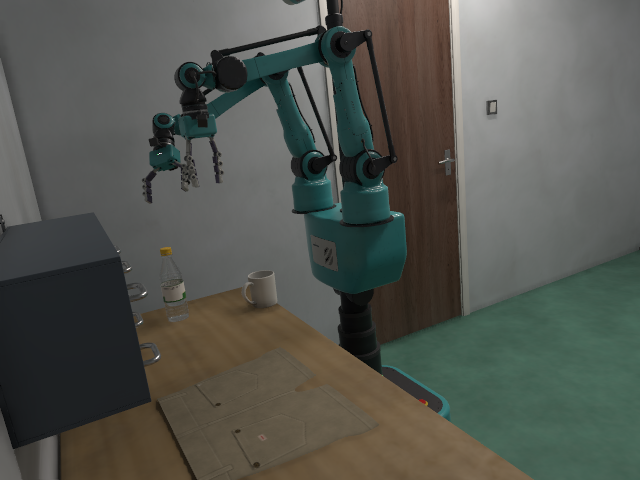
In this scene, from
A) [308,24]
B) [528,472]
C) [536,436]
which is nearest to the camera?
[528,472]

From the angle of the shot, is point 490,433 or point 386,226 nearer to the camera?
point 386,226

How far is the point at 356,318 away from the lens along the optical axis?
1702mm

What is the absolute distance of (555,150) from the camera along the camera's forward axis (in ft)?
10.783

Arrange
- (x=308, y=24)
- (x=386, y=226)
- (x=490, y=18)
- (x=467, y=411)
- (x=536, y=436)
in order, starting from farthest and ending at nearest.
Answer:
(x=490, y=18)
(x=308, y=24)
(x=467, y=411)
(x=536, y=436)
(x=386, y=226)

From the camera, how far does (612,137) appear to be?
357.2cm

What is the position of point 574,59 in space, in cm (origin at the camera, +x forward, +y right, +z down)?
(323.1, 172.7, -122.5)

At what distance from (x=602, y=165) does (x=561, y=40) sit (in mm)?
1015

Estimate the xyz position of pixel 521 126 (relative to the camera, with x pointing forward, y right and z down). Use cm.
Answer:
(309.0, 130.7, -73.6)

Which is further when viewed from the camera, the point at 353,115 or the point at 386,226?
the point at 386,226

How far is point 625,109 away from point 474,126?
5.122 ft

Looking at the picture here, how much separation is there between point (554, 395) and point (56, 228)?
2.165 metres

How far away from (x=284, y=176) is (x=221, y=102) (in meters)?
0.779

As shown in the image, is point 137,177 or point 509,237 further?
point 509,237

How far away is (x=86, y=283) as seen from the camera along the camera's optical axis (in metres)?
0.537

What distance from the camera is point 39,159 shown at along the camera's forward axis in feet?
6.067

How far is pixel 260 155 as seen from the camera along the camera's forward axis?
89.58 inches

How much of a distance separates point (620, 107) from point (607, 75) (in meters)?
0.294

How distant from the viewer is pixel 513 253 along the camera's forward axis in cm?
324.9

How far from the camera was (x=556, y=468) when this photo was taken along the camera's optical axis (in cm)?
174.3

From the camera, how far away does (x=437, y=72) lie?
2700mm

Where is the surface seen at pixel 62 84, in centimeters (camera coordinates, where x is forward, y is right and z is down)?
(184.6, -99.8, -60.3)

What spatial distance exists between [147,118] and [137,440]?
150.4cm
